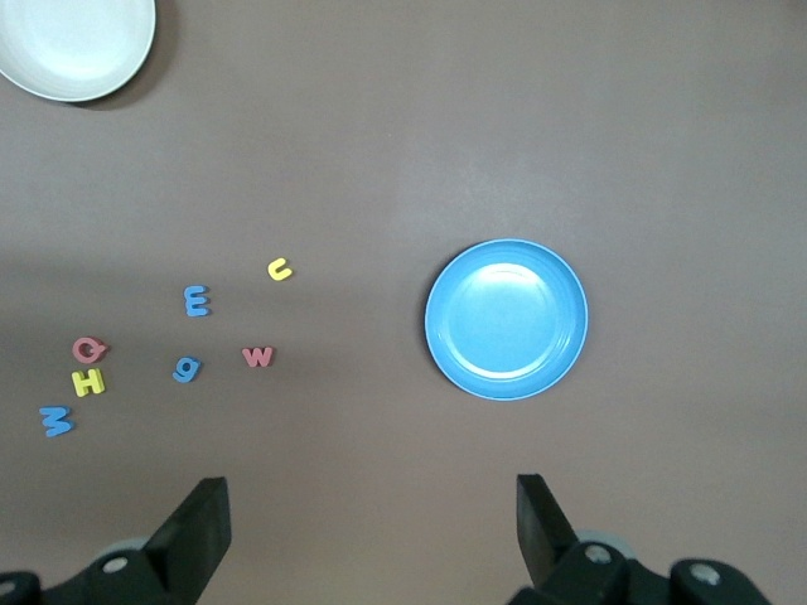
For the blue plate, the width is 0.198 m.
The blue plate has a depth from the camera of 0.604 m.
